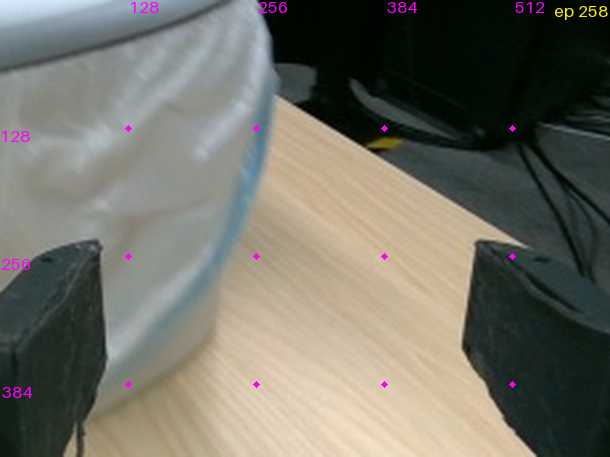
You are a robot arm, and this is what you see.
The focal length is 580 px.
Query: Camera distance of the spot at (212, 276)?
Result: 31.5 centimetres
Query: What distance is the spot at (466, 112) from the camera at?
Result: 183.7 centimetres
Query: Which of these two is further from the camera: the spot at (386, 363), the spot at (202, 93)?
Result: the spot at (386, 363)
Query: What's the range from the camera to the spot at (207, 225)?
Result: 28.8 centimetres
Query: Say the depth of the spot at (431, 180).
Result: 170.6 centimetres
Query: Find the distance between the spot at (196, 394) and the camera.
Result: 37.3 centimetres
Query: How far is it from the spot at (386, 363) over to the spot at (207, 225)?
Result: 19.0 centimetres
